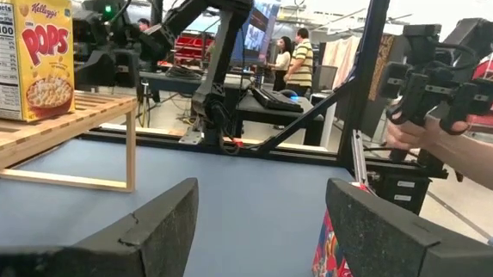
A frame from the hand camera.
<question>Camera-to-yellow cereal box @ (x=22, y=15) range in m?</question>
<answer>0.232 meters</answer>
<question>How far above or below the gripper's pointing line is the yellow cereal box @ (x=22, y=15) in the wrist camera image in m?</question>
<answer>up: 0.076 meters</answer>
<question>Relative to the gripper, is the yellow cereal box @ (x=22, y=15) on the left?</question>
<answer>yes</answer>
